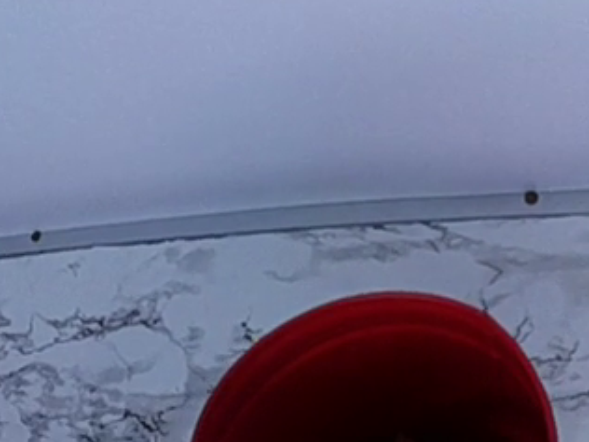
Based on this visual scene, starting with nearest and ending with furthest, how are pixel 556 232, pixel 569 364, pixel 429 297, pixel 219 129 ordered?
pixel 429 297 < pixel 569 364 < pixel 556 232 < pixel 219 129

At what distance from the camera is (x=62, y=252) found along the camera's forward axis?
0.50 m

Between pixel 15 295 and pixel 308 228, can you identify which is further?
pixel 15 295

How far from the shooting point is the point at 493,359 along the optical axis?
0.18 meters

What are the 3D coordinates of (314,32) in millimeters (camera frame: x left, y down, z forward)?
(-9, -106, 352)

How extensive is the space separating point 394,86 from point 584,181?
144 mm

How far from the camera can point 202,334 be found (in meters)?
0.40

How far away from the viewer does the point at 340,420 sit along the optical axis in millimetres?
221

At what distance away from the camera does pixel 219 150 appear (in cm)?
43.8

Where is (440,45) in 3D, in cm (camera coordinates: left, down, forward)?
(-7.9, -9.8, 34.3)

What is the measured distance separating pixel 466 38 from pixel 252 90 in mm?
134

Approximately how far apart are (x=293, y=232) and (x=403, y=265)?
8.3 centimetres

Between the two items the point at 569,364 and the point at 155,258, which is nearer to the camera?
the point at 569,364

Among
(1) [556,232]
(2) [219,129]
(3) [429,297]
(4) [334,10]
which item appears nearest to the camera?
(3) [429,297]

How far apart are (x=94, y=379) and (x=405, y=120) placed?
0.849ft

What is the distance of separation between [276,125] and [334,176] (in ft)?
0.18

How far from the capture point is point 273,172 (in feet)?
1.46

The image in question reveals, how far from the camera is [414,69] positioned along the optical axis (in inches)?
14.12

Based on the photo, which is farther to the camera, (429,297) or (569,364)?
(569,364)

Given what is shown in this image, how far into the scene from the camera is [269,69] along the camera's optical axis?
1.240ft

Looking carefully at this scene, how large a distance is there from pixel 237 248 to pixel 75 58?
0.550 feet

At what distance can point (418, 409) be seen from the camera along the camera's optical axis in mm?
226

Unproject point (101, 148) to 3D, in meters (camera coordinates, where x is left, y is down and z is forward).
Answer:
(0.141, -0.054, 0.456)
